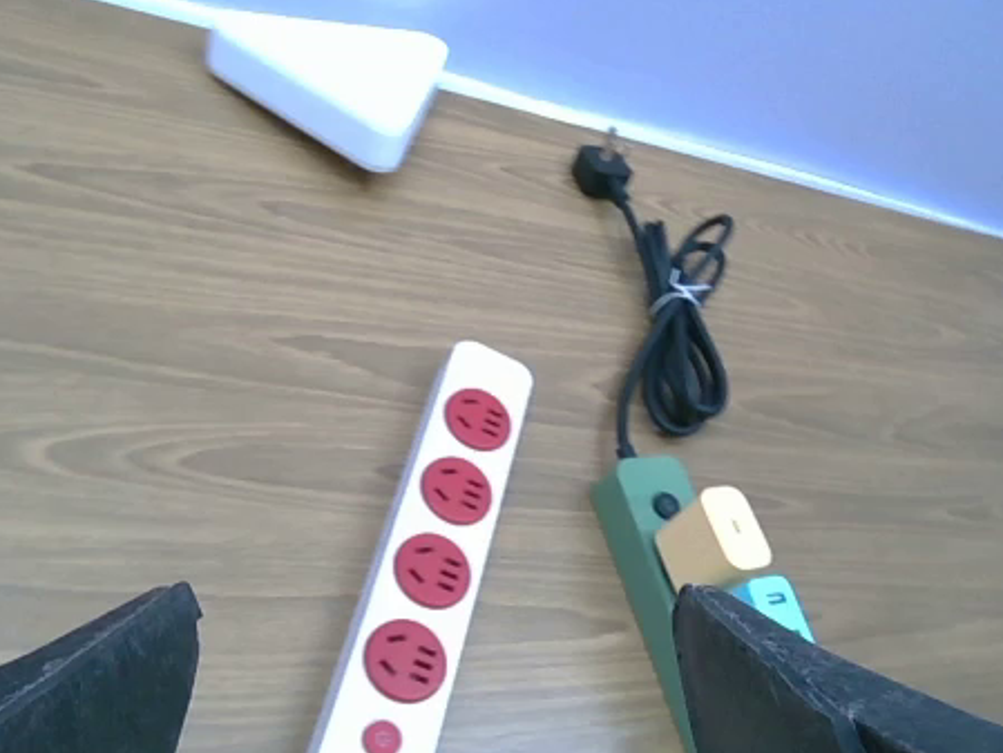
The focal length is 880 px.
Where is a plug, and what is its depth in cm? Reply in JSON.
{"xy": [602, 170], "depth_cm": 58.6}
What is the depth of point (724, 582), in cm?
40.6
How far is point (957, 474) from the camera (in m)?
0.62
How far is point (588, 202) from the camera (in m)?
0.60
